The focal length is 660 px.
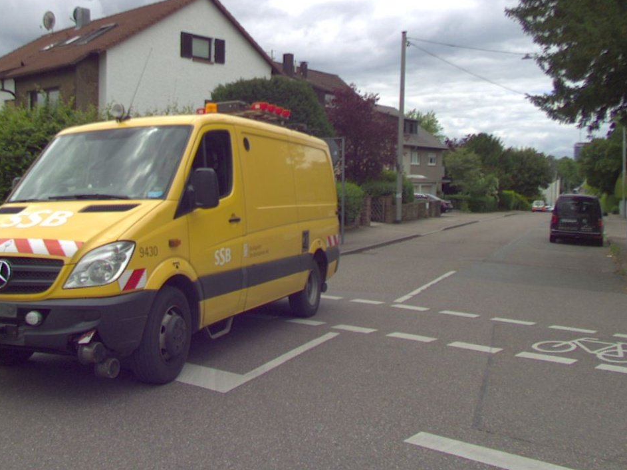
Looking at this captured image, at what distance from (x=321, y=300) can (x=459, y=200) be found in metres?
60.2

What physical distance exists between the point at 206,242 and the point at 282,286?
1.90 m

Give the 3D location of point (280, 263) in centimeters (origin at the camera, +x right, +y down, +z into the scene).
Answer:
(-38, 30, 731)

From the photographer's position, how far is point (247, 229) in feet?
21.5

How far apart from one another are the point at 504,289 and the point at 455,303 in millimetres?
2262

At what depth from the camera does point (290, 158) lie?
7929 millimetres

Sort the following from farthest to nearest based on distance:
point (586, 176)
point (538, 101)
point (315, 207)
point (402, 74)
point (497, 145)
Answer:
point (586, 176)
point (497, 145)
point (402, 74)
point (538, 101)
point (315, 207)

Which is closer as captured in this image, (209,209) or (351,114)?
(209,209)

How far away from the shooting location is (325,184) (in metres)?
9.15

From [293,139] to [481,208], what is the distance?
5622cm

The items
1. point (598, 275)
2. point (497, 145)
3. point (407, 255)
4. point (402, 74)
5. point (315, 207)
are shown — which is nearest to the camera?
point (315, 207)

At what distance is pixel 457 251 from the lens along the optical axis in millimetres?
22043

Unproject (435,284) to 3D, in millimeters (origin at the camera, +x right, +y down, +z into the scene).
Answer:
(2283, 893, 13285)

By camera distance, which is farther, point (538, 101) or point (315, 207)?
point (538, 101)

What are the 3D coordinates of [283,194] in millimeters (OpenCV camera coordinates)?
(-348, -446, 7525)

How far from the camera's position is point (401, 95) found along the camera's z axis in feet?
107

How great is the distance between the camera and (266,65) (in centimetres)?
3014

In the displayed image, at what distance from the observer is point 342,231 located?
968 cm

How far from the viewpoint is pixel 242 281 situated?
650cm

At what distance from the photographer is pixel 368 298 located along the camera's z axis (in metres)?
11.0

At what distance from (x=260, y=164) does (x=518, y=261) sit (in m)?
13.8

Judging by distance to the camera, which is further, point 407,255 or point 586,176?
point 586,176

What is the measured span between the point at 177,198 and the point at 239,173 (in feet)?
3.28
